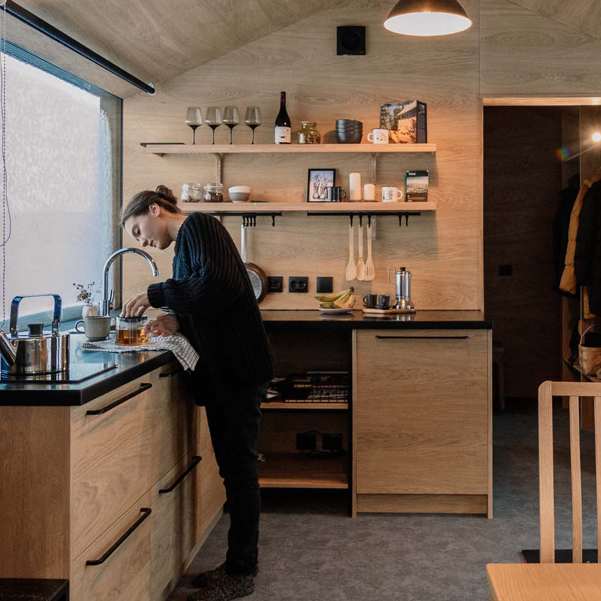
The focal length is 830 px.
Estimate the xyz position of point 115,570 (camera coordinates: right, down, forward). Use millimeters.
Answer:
(-516, 745, 2351)

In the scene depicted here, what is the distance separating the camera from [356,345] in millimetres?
3811

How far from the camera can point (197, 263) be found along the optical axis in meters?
2.79

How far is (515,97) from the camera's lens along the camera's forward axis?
14.3 ft

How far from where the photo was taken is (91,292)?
164 inches

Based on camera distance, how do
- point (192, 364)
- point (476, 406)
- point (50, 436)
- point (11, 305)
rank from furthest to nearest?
point (476, 406) > point (192, 364) > point (11, 305) > point (50, 436)

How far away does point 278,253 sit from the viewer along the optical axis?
4.50 meters

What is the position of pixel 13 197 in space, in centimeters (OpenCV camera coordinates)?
(-112, -40, 316)

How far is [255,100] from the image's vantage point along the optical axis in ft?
14.5

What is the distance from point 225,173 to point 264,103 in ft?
1.44

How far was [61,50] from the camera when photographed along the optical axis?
11.0 ft

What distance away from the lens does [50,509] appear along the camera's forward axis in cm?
199

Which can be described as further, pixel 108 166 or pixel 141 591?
pixel 108 166

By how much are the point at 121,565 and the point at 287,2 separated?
114 inches

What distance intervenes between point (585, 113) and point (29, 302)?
12.3 feet

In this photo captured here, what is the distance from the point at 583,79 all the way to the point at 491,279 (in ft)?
8.27

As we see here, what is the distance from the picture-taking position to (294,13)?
4322 millimetres

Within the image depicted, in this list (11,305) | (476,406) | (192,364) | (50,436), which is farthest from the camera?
(476,406)

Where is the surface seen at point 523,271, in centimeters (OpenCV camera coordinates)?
(177, -24, 663)

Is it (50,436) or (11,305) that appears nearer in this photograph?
(50,436)

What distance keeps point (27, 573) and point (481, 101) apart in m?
3.33

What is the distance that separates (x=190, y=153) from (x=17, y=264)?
1.46 metres

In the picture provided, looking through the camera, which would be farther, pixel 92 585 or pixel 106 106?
pixel 106 106
